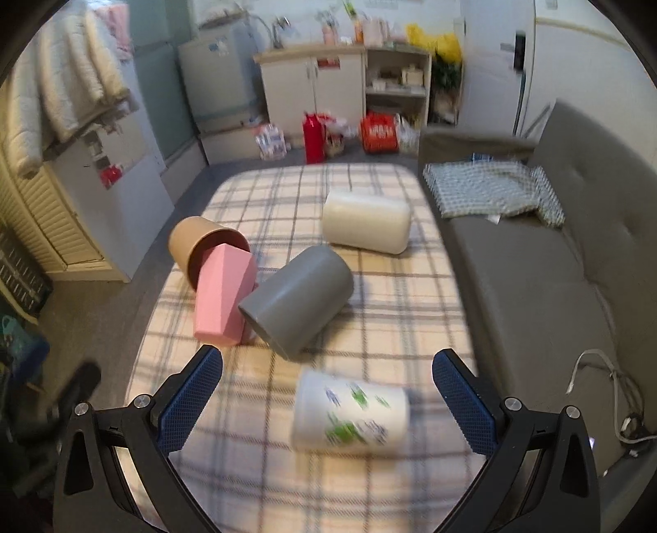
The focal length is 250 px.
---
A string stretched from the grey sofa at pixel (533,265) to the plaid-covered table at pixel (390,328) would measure 583 mm.
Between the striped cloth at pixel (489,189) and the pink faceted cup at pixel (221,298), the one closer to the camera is the pink faceted cup.
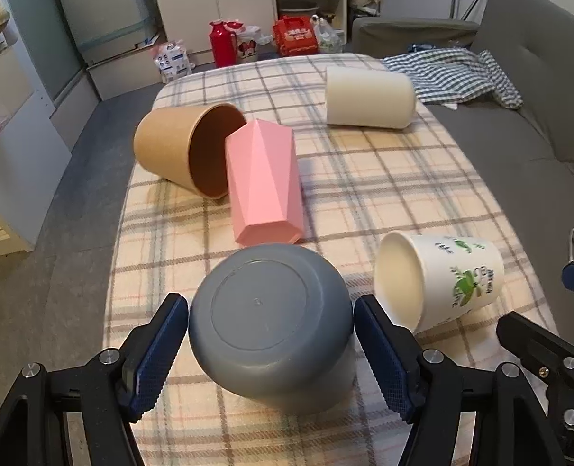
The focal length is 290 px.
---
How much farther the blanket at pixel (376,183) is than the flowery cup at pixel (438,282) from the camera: 128 mm.
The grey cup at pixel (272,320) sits 98 mm from the camera.
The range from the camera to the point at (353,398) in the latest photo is 171 mm.
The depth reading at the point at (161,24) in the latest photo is 1450 mm.
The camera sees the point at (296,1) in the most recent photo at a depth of 1512 mm.
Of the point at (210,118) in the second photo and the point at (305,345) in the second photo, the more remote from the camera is the point at (210,118) in the second photo.
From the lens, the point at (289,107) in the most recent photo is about 358 mm away.
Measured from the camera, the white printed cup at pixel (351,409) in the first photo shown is 154 mm away.
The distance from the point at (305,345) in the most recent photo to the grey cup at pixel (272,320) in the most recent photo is 15 mm.
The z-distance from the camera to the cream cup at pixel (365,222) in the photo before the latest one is 282 mm.
